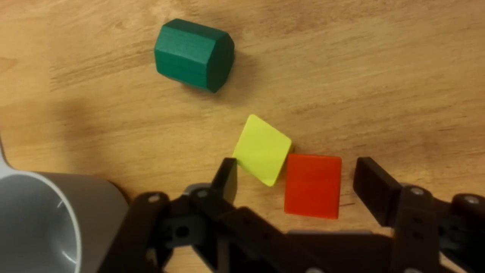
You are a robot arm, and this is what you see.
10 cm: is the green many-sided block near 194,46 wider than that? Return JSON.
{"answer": false}
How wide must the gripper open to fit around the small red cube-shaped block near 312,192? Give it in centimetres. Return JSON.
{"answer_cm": 2.8}
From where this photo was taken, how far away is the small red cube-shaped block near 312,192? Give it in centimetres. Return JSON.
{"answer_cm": 14.6}
